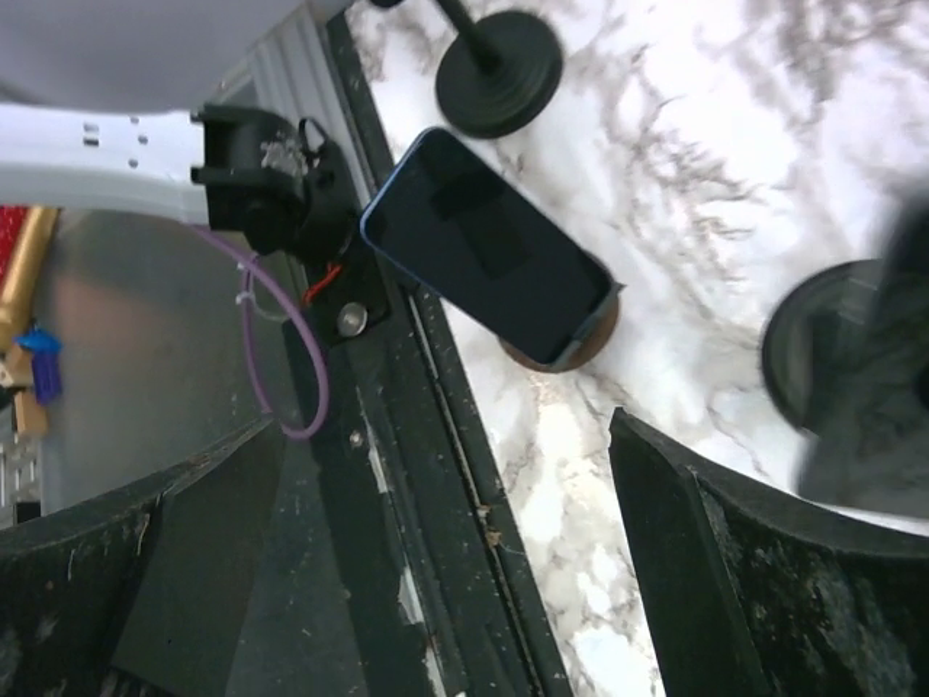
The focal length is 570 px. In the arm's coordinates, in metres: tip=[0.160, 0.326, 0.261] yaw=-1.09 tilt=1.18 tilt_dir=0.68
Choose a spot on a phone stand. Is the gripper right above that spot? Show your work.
Phone stand: at (591, 347)
Spot straight below the gripper: (623, 471)
Offset right in the picture ≈ -0.014 m
Offset up in the picture ≈ 0.083 m
Picture right, in the arm's axes = (cos(yaw), sin(yaw)) = (cos(-1.09), sin(-1.09)) = (0.462, -0.887)
Picture up, in the arm's axes = (-sin(yaw), cos(yaw)) = (0.887, 0.462)
Move = offset right * picture right + offset up * picture up = -0.014 * (0.462, -0.887) + 0.083 * (0.887, 0.462) = (0.067, 0.051) m
Target = tip + move = (0.160, 0.326) + (0.067, 0.051) = (0.227, 0.377) m
Distance to move = sqrt(0.067^2 + 0.051^2) = 0.084 m
Lined up (within 0.02 m)? 0.084 >= 0.02, so no
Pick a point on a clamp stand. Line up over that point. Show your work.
Clamp stand: at (498, 79)
Spot straight below the gripper: (623, 471)
Offset right in the picture ≈ -0.070 m
Offset up in the picture ≈ 0.311 m
Picture right, in the arm's axes = (cos(yaw), sin(yaw)) = (cos(-1.09), sin(-1.09)) = (0.462, -0.887)
Picture up, in the arm's axes = (-sin(yaw), cos(yaw)) = (0.887, 0.462)
Move = offset right * picture right + offset up * picture up = -0.070 * (0.462, -0.887) + 0.311 * (0.887, 0.462) = (0.244, 0.206) m
Target = tip + move = (0.160, 0.326) + (0.244, 0.206) = (0.404, 0.532) m
Distance to move = sqrt(0.244^2 + 0.206^2) = 0.319 m
Lined up before the move (within 0.02 m)? 0.319 >= 0.02, so no
